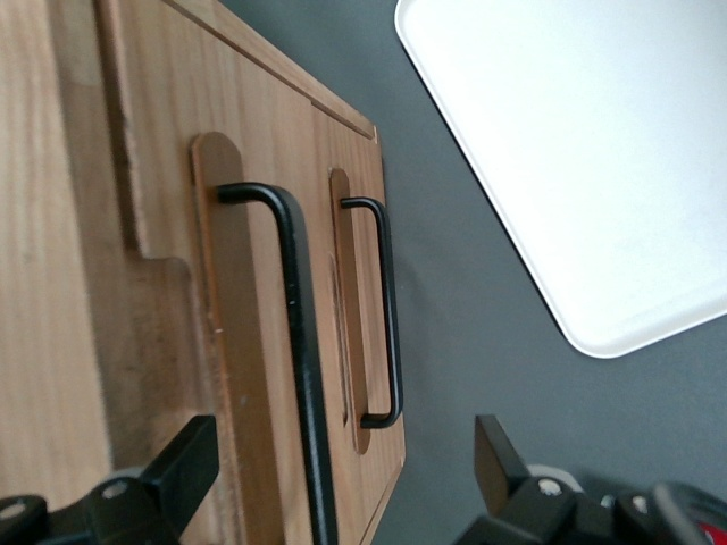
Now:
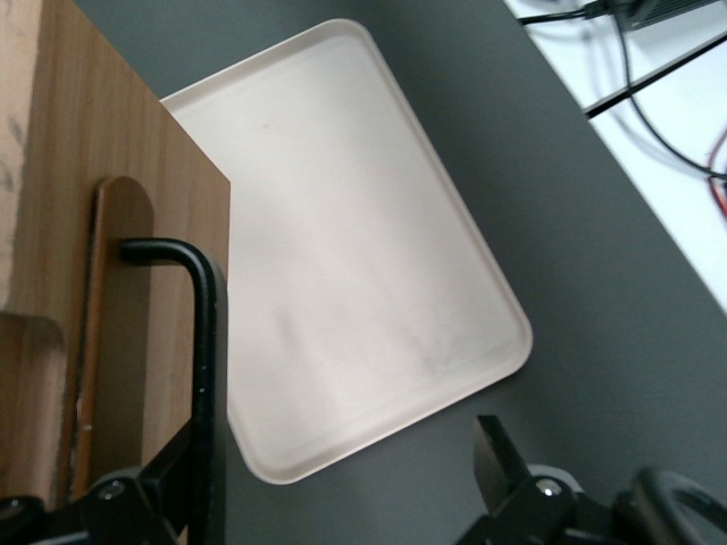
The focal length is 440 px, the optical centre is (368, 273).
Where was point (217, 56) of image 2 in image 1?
out of view
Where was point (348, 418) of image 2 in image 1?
[673, 296]
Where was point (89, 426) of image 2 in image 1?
moved
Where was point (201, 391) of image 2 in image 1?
moved
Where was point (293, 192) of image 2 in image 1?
[599, 53]
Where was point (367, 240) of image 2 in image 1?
[698, 99]
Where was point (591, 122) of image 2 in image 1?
out of view
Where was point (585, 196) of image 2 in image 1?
out of view
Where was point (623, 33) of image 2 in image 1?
out of view
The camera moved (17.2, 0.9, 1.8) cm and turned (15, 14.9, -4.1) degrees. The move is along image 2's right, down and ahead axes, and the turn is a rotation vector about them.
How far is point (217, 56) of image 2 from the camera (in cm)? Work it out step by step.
Same point in image 1: out of view, so can't triangulate
Depth ≈ 45.2 cm
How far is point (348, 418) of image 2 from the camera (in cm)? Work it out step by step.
Same point in image 1: (673, 296)
Lens distortion: small
Without the rotation = (673, 296) rotated by (-15, -14.9, 4.1) degrees = (531, 422)
Shift in x = 531 − 348 = 183 px
Pixels from centre = 531 − 368 = 163 px
Depth = (focal length × move right − pixels from centre × move ahead) ÷ shift = (440 × 17.2 − 163 × 1.8) ÷ 183 = (7568 − 293.4) ÷ 183 = 7274.6 ÷ 183 = 39.8 cm
